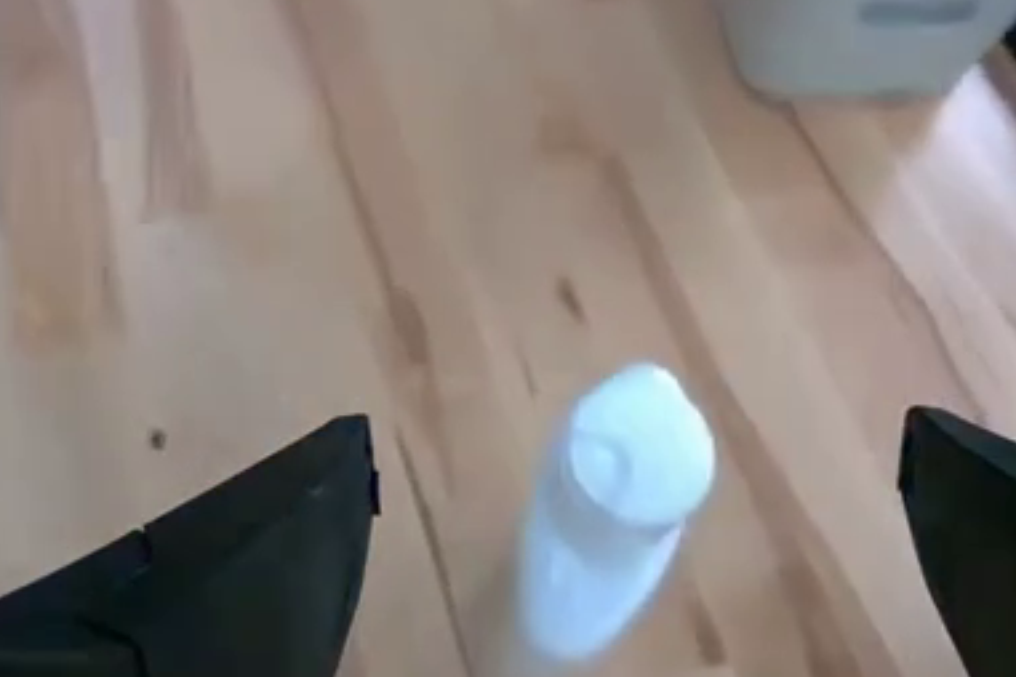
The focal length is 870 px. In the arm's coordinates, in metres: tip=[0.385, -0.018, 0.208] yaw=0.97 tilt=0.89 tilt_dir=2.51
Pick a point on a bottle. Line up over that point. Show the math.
Bottle: pixel (628, 465)
Where the gripper would land: (624, 569)
Gap right in the image ~ 0.000 m
Gap up in the image ~ 0.014 m
Image right, in the arm's axes = (cos(yaw), sin(yaw)) = (cos(0.97), sin(0.97)) = (0.565, 0.825)
Image up, in the arm's axes = (-sin(yaw), cos(yaw)) = (-0.825, 0.565)
Move = gap right * image right + gap up * image up = 0.000 * (0.565, 0.825) + 0.014 * (-0.825, 0.565) = (-0.012, 0.008) m
New position = tip + move = (0.385, -0.018) + (-0.012, 0.008) = (0.373, -0.010) m
Length of the move = sqrt((-0.012)**2 + 0.008**2) = 0.014 m
Lined up before the move (within 0.02 m)? 0.014 < 0.02, so yes
